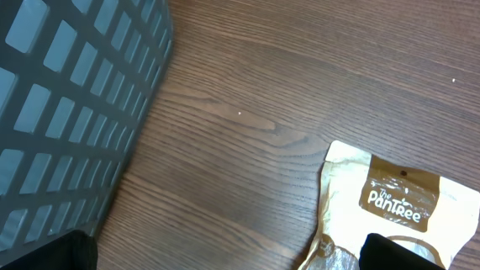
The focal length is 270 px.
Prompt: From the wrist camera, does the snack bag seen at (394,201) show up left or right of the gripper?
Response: right

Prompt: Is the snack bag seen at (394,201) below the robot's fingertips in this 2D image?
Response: no

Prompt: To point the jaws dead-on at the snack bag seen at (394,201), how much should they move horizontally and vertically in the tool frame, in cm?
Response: 17.4 to the right, 9.4 down

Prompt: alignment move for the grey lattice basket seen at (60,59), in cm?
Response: 9.1 to the left, 5.1 up

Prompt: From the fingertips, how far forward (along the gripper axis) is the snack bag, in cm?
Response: 15.2

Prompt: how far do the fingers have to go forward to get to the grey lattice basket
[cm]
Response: 8.8

